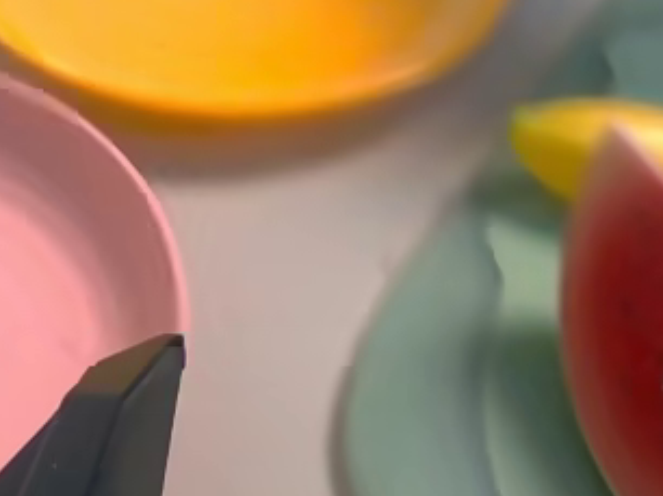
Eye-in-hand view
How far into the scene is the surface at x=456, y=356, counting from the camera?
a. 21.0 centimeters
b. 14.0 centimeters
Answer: a
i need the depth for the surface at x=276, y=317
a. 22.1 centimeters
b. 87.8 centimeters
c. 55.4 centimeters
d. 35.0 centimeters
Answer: a
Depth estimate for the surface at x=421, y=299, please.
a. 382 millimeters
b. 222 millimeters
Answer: b
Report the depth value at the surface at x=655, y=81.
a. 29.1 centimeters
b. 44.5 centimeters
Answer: a
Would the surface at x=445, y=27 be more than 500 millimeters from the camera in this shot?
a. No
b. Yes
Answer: a
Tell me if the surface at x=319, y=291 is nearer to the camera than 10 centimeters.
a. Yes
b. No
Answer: b
